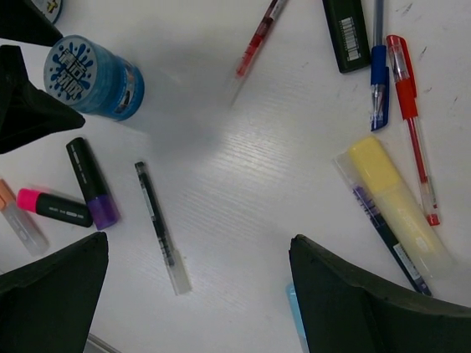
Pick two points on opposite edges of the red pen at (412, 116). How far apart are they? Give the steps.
Actual size ≈ 14.8 cm
Opposite edges: (394, 35), (436, 224)
Size in the image = √((436 − 394)² + (224 − 35)²) = 194 px
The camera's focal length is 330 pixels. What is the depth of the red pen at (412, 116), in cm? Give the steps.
Depth = focal length × actual size / size in the image = 330 × 14.8 / 194 = 25.2 cm
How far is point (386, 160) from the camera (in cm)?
24.8
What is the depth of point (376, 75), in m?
0.253
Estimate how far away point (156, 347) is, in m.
0.350
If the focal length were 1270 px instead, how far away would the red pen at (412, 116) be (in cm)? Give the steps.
Depth = focal length × actual size / size in the image = 1270 × 14.8 / 194 = 96.9 cm
